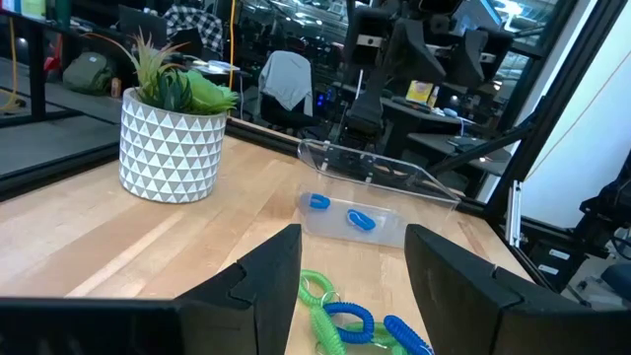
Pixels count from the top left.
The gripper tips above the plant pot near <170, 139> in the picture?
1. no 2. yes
1. no
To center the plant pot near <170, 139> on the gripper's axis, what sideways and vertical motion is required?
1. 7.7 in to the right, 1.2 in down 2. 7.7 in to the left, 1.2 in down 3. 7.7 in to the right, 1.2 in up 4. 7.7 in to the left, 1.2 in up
2. 7.7 in to the left, 1.2 in down
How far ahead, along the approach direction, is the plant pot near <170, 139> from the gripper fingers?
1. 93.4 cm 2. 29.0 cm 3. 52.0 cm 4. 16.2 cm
2. 29.0 cm
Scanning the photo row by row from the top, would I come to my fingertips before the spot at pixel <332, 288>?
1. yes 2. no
1. yes
